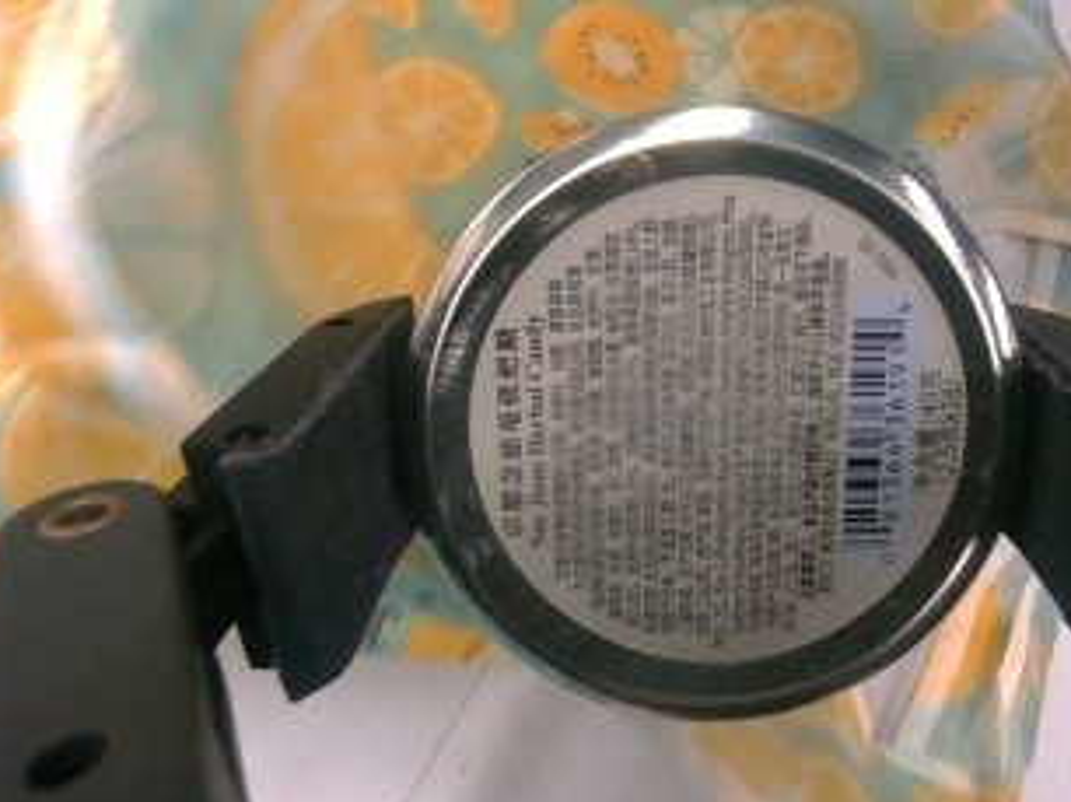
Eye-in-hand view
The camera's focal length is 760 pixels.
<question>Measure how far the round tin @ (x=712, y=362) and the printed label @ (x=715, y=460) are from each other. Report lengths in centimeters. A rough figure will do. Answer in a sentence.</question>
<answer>The round tin @ (x=712, y=362) and the printed label @ (x=715, y=460) are 1 centimeter apart.</answer>
